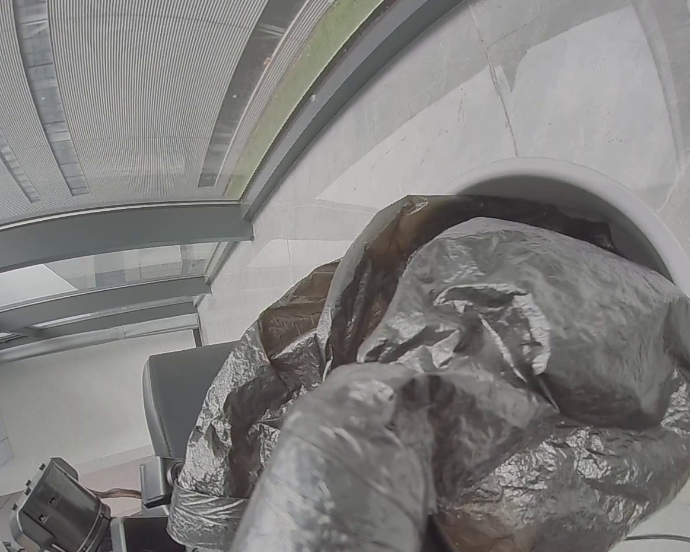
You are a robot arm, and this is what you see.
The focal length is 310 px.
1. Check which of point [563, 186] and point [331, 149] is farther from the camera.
Point [331, 149].
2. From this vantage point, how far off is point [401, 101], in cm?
56.3 cm.
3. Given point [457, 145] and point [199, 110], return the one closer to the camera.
Point [457, 145].
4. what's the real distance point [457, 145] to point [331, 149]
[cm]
39.8 cm.
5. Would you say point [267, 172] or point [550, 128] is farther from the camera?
Point [267, 172].
